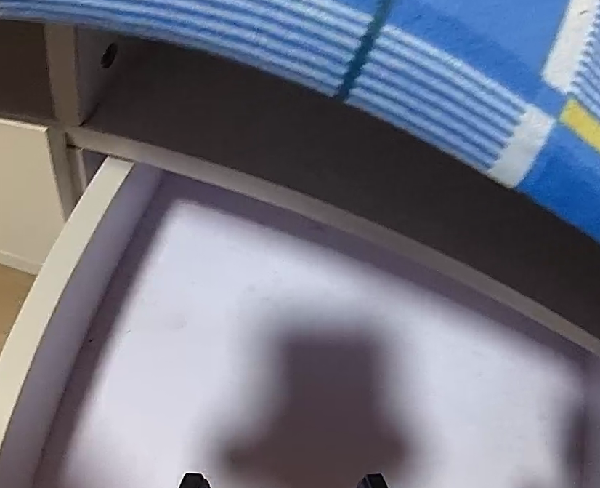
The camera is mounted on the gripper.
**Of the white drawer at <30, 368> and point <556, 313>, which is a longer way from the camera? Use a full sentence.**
In terms of distance to the camera, between the white drawer at <30, 368> and point <556, 313> the larger belongs to point <556, 313>.

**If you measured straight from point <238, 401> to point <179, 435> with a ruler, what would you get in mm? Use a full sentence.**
The distance of point <238, 401> from point <179, 435> is about 41 mm.

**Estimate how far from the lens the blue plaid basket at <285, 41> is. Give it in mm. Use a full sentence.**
I don't see any blue plaid basket in this image.

